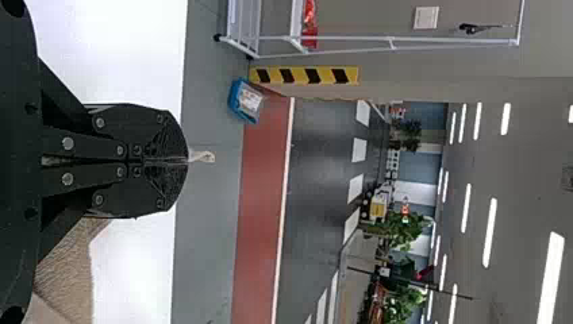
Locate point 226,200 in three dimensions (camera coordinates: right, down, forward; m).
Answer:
(-0.427, 0.282, 2.076)

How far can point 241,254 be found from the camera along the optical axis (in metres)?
2.350

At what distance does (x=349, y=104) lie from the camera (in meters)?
5.633

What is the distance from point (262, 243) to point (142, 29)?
8.165ft

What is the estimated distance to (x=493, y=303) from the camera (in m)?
4.680

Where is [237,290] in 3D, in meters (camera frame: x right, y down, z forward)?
(-0.399, 1.052, 2.351)

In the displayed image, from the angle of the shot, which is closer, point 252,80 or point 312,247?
point 252,80

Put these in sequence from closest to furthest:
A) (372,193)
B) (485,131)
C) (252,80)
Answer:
(252,80)
(485,131)
(372,193)

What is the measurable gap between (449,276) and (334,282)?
4523 mm

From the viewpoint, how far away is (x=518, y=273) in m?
3.907

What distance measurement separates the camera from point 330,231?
17.430 feet

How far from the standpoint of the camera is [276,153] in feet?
9.147

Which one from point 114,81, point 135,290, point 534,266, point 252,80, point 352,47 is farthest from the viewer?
point 534,266

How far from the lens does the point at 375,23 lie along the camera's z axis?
1797mm

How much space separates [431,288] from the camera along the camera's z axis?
18.691 feet

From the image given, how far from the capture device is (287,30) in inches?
79.74

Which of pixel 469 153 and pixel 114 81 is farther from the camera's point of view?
pixel 469 153

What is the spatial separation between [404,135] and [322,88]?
42.806ft

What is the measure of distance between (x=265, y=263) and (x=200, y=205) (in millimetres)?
1275

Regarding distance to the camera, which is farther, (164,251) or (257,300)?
(257,300)

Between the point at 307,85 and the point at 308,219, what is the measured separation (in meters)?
2.278

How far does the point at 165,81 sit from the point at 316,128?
351.7 cm

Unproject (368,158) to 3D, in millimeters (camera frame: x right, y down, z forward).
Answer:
(2482, -65, 8913)
